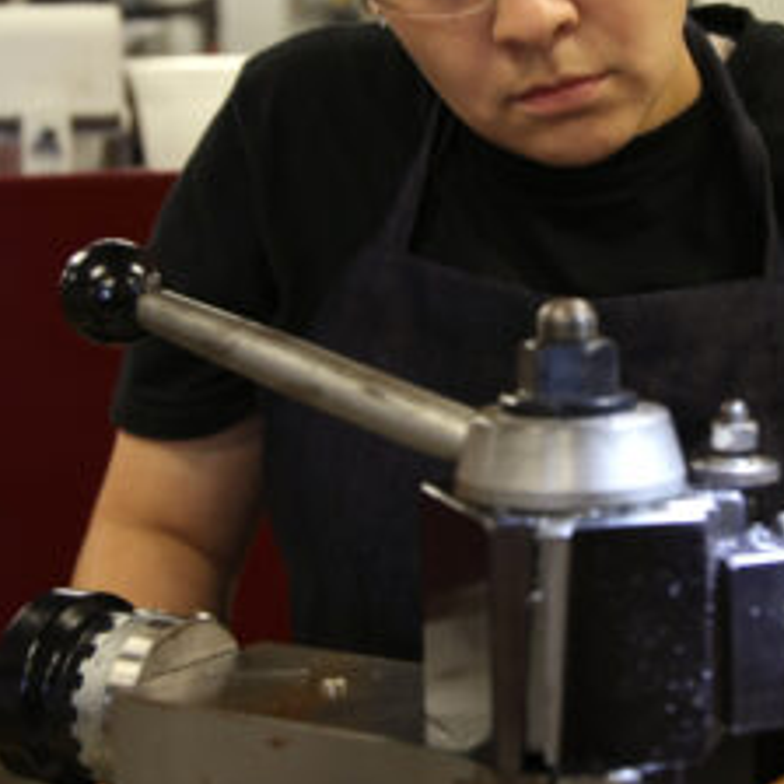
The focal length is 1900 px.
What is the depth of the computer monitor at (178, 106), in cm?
219.1
